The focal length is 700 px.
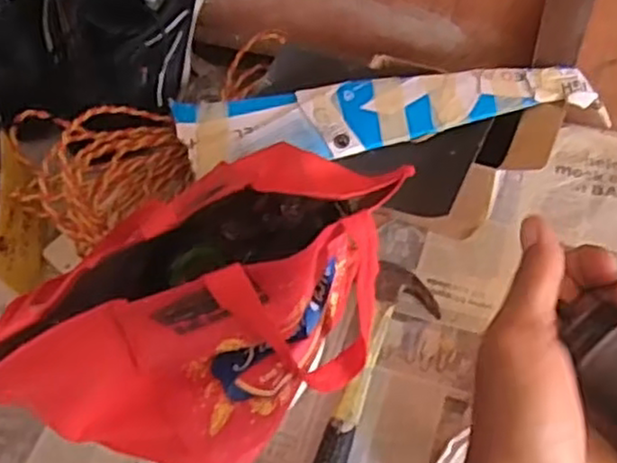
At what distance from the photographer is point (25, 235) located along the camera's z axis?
0.677 meters

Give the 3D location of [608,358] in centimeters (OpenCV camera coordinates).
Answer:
(13.3, 5.6, 30.4)

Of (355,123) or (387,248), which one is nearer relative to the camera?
(355,123)

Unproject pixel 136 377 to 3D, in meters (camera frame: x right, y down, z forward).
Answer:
(-0.117, 0.100, 0.520)

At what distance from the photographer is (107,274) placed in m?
0.591

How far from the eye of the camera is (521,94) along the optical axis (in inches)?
24.14

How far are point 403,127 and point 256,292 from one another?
0.233m

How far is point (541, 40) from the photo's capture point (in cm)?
61.3

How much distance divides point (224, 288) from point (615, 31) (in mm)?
431

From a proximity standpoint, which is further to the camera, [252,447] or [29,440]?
[29,440]

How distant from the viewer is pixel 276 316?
19.62 inches

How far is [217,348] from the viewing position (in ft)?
1.711

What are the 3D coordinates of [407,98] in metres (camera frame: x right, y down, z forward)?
(0.091, -0.122, 0.627)

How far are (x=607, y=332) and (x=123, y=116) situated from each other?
1.652 feet

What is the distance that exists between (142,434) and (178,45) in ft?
1.128

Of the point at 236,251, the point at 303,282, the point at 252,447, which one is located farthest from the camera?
the point at 236,251

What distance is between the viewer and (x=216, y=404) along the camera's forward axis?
537 millimetres

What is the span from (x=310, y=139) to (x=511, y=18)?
0.225 metres

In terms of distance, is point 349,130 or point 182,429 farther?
point 349,130

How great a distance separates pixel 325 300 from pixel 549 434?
0.951 ft

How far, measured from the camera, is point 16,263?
0.655 m

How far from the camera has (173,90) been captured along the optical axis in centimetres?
69.7

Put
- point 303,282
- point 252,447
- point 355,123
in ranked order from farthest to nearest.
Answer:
1. point 355,123
2. point 252,447
3. point 303,282
